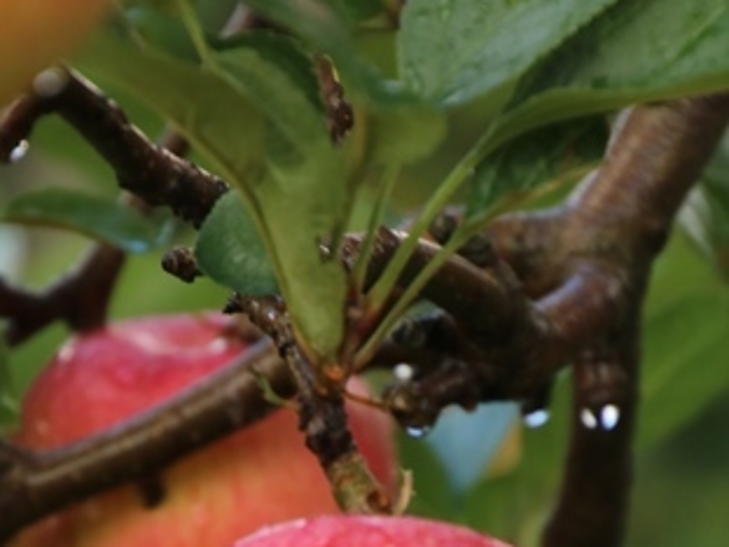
> How far is the brown branch at pixel <113, 146> located from the blurred apple in background at pixel <176, 510>? Use a full sentence.
In the real scene, the brown branch at pixel <113, 146> and the blurred apple in background at pixel <176, 510> are separated by 155 mm, point to point.
> Could you check which is nearer to the camera, the blurred apple in background at pixel <176, 510> or the brown branch at pixel <113, 146>? Use a full sentence.
Looking at the blurred apple in background at pixel <176, 510> and the brown branch at pixel <113, 146>, the camera sits closer to the brown branch.
> Determine the physical width of the brown branch at pixel <113, 146>. Use a full sentence.
To grasp the brown branch at pixel <113, 146>, the gripper must open about 8 mm.
